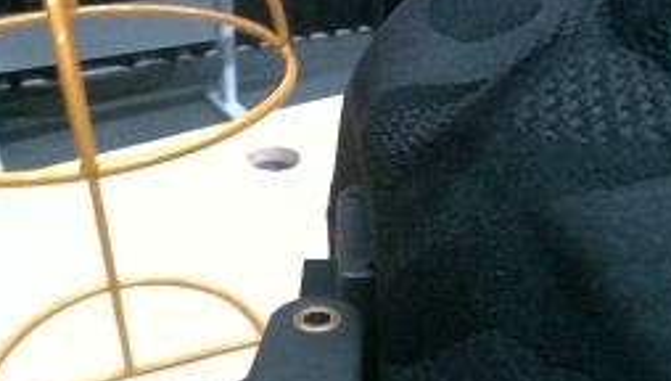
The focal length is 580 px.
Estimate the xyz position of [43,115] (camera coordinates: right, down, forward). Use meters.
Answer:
(-0.949, -0.244, 1.873)

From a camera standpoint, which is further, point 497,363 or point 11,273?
point 11,273

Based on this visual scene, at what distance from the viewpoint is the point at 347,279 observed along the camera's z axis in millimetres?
88

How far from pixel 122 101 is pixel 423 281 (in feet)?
6.935

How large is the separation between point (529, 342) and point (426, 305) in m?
0.015

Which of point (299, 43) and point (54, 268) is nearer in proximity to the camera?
point (54, 268)

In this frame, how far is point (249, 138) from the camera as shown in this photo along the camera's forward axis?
56.5 cm

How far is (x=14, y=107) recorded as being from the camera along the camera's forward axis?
6.243ft

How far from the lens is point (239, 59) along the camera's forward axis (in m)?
2.424

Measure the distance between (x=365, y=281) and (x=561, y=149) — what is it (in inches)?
1.47

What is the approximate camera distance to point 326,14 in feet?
8.703

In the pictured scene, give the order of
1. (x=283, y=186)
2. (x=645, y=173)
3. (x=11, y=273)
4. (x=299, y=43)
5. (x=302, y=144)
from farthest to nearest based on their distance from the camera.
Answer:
(x=299, y=43) → (x=302, y=144) → (x=283, y=186) → (x=11, y=273) → (x=645, y=173)

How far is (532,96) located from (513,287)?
0.072ft

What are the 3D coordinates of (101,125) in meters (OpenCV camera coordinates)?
(-0.754, -0.208, 1.861)

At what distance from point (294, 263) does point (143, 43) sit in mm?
1557

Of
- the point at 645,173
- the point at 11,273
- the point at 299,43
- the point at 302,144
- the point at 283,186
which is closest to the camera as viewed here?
the point at 645,173

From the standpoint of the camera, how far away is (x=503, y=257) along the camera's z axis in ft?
0.208

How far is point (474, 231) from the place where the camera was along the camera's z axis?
6.7 cm

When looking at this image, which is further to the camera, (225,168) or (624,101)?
(225,168)

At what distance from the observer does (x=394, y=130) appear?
0.087 m

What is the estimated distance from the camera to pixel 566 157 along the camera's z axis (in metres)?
0.061

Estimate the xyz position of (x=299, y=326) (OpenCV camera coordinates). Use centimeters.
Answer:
(-0.5, 1.8, 7.7)
